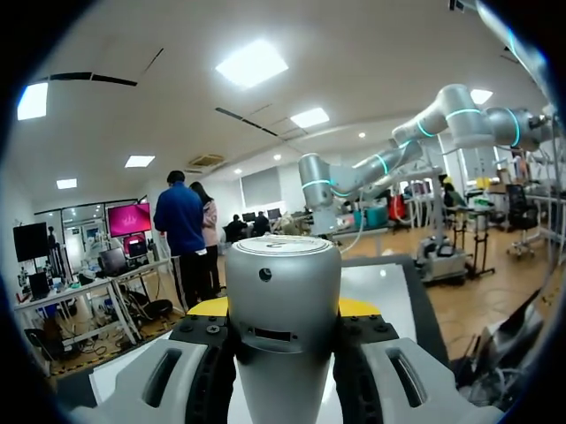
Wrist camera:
Depth reading at the spot at pixel <361, 106>? Reply in plain English. Answer: Estimated at 2.77 metres.
Depth reading at the spot at pixel <285, 102>? Reply in plain English. Answer: Estimated at 2.45 metres.
Depth reading at the spot at pixel <435, 158>? Reply in plain English. Answer: Estimated at 3.57 metres.
Depth reading at the spot at pixel <439, 143>? Reply in plain English. Answer: Estimated at 3.43 metres.
Depth reading at the spot at pixel <180, 147>? Reply in plain English. Answer: Estimated at 3.08 metres.
